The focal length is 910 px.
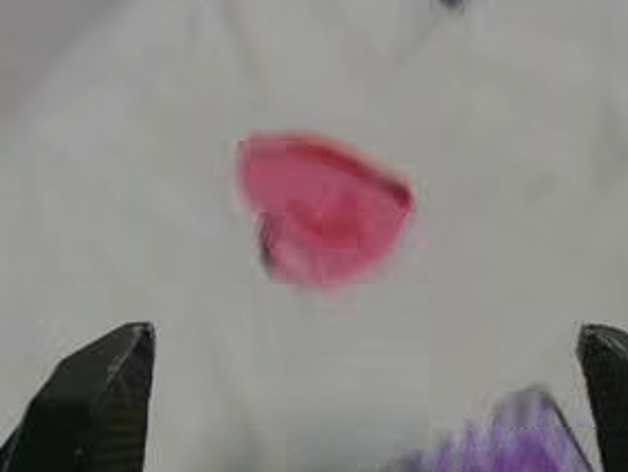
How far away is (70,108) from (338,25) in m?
0.12

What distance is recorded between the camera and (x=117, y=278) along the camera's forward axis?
0.32 m

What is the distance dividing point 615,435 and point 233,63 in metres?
0.30

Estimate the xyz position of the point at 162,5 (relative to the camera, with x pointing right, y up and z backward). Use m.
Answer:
(-0.065, 0.098, -0.387)

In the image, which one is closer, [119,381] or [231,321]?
[119,381]

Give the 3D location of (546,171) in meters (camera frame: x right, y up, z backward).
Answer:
(0.095, 0.026, -0.378)

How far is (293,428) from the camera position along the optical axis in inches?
11.85

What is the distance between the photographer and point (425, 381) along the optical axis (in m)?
0.32

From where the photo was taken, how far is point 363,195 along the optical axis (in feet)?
1.17

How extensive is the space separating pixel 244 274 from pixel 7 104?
0.15 m

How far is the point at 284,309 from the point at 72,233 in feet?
0.27

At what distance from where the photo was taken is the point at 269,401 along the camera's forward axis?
0.30 meters

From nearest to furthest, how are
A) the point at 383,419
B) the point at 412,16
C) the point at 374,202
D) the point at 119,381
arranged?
the point at 119,381, the point at 383,419, the point at 374,202, the point at 412,16

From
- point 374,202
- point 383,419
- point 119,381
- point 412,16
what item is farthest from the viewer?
point 412,16

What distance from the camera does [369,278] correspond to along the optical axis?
336 mm

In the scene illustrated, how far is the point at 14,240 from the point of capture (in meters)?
0.32

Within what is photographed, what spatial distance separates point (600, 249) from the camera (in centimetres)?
36.1

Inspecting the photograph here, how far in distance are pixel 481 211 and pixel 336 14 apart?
0.370 feet

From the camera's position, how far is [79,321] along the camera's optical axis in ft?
1.01

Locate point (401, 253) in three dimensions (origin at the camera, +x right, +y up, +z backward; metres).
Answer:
(0.033, -0.007, -0.344)

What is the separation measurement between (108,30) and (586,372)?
1.004ft

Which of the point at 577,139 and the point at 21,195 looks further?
the point at 577,139

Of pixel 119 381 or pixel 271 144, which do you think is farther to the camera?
pixel 271 144
